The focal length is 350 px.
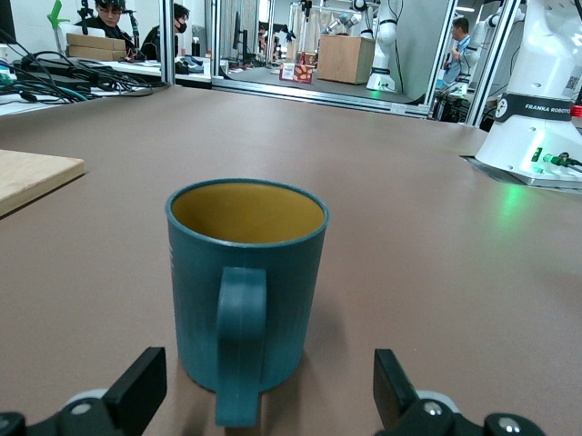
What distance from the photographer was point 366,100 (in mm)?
1881

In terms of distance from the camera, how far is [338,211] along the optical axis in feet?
1.418

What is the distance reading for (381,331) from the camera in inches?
9.64

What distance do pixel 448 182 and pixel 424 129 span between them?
571 mm

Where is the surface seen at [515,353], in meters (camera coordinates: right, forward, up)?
(0.151, 0.238, -0.090)

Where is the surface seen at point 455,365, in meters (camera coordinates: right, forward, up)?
(0.102, 0.222, -0.092)

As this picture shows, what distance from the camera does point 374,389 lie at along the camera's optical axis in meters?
0.148

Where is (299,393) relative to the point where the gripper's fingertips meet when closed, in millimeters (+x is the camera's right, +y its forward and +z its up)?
(13, 27, -32)

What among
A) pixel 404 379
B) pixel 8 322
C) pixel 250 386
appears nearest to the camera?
pixel 404 379

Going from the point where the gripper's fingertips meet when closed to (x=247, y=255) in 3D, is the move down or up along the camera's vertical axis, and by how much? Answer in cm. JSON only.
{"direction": "up", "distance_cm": 4.8}

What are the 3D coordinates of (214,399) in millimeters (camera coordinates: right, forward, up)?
(-42, 183, -93)

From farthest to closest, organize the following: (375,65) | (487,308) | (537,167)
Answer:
(375,65), (537,167), (487,308)

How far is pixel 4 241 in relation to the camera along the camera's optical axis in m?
0.290

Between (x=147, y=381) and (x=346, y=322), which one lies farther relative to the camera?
(x=346, y=322)

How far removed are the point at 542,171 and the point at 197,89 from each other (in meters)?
1.110

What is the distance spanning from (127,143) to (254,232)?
470 millimetres

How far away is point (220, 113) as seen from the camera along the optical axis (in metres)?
0.926

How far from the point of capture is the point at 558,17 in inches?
24.32

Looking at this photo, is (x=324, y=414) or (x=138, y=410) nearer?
(x=138, y=410)

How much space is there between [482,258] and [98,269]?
35.7cm

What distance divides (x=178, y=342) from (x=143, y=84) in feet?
3.928

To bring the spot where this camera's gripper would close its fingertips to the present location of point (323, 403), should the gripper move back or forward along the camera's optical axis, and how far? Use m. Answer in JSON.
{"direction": "forward", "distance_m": 0.023}

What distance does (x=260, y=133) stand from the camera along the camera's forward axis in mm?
780

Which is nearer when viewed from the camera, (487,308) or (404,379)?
(404,379)

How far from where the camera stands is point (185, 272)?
6.36 inches

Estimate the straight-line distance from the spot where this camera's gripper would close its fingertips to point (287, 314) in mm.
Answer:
20

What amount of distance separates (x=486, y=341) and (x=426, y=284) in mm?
69
